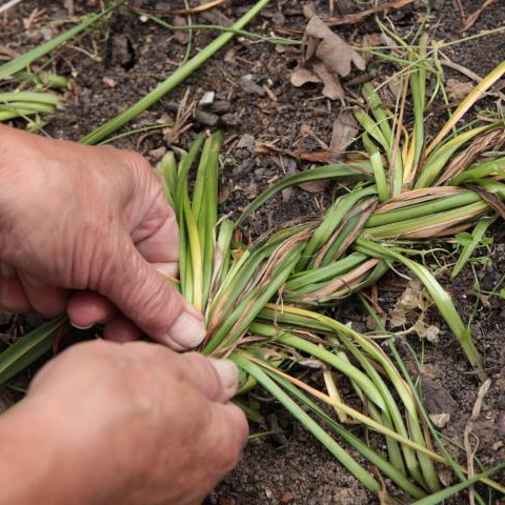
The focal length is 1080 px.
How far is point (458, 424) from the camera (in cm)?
62.2
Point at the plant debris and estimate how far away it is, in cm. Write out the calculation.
Pixel: (325, 60)
Edge pixels: (315, 16), (335, 99)
Size in the image = sqrt((335 - 315)**2 + (99 - 16)**2) = 85 px
True size ~ 5.7 cm
Depth = focal length * true size / size in the image = 1080 * 5.7 / 85 = 72.4 cm
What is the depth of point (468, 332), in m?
0.62
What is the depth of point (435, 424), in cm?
62.1
